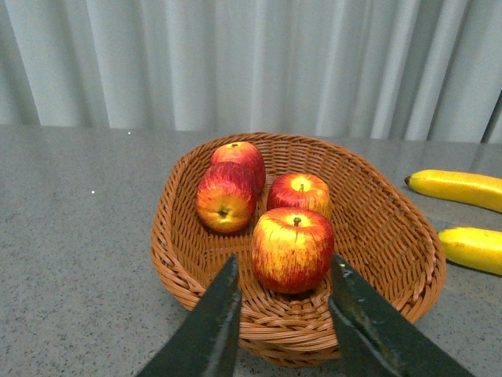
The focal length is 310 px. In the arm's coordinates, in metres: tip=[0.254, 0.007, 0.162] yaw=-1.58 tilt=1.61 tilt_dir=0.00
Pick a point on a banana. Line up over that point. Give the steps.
Banana: at (473, 188)
Going straight down, the gripper lands: below the picture
Error right in the picture: about 0.297 m
Error up in the picture: about 0.296 m
Picture right, in the arm's axes = (cos(yaw), sin(yaw)) = (cos(-1.58), sin(-1.58)) = (-0.009, -1.000)
Picture up, in the arm's axes = (-sin(yaw), cos(yaw)) = (1.000, -0.009)
Move = error right * picture right + error up * picture up = 0.297 * (-0.009, -1.000) + 0.296 * (1.000, -0.009) = (0.293, -0.300) m
Target = tip + move = (0.254, 0.007) + (0.293, -0.300) = (0.547, -0.293) m
Distance to move = sqrt(0.293^2 + (-0.300)^2) = 0.419 m
Lined up to begin with (within 0.02 m)? 0.419 >= 0.02, so no
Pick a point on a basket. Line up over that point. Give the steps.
Basket: at (384, 236)
Going straight down, the gripper lands: below the picture
Error right in the picture: about 0.126 m
Error up in the picture: about 0.171 m
Picture right, in the arm's axes = (cos(yaw), sin(yaw)) = (cos(-1.58), sin(-1.58)) = (-0.009, -1.000)
Picture up, in the arm's axes = (-sin(yaw), cos(yaw)) = (1.000, -0.009)
Move = error right * picture right + error up * picture up = 0.126 * (-0.009, -1.000) + 0.171 * (1.000, -0.009) = (0.170, -0.128) m
Target = tip + move = (0.254, 0.007) + (0.170, -0.128) = (0.424, -0.121) m
Distance to move = sqrt(0.170^2 + (-0.128)^2) = 0.213 m
Lined up to begin with (within 0.02 m)? 0.213 >= 0.02, so no
